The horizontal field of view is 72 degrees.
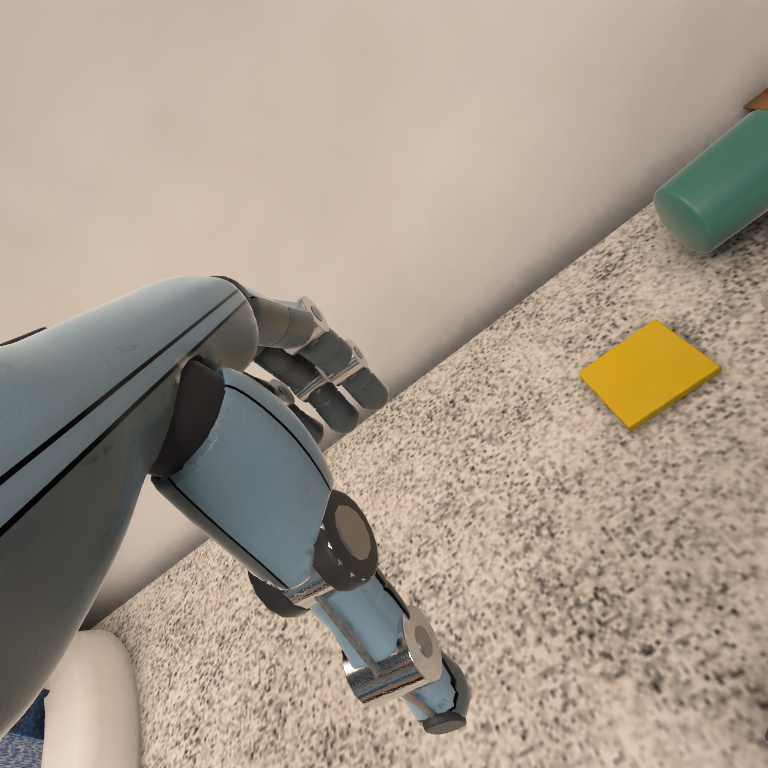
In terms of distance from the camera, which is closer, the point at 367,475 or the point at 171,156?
the point at 171,156

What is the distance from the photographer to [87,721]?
546mm

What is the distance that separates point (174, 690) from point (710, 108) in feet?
2.75

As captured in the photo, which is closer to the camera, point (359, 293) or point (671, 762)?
point (671, 762)

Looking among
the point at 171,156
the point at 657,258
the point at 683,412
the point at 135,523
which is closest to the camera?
the point at 683,412

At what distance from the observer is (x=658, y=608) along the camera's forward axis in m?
0.33

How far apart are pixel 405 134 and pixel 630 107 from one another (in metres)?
0.23

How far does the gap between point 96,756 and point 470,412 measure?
501mm

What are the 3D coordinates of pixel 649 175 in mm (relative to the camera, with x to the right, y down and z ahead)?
(292, -229, 581)

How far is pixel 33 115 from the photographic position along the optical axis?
43.8cm

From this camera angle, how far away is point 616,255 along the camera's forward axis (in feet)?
1.80

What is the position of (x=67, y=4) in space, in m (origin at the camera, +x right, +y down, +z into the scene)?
(-0.242, -0.290, 0.404)

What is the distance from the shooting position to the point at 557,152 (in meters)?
0.55

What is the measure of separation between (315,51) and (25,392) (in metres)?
0.48

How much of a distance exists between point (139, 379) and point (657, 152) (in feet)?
2.08

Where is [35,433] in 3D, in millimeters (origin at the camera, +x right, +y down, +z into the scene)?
(-43, 6, 64)

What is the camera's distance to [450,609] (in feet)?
1.39

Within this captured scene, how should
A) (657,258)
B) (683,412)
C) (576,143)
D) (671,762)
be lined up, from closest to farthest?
(671,762) → (683,412) → (657,258) → (576,143)

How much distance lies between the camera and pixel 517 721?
34.5 centimetres

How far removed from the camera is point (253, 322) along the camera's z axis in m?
0.14

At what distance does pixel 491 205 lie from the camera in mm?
562

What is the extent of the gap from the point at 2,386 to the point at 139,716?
663 millimetres
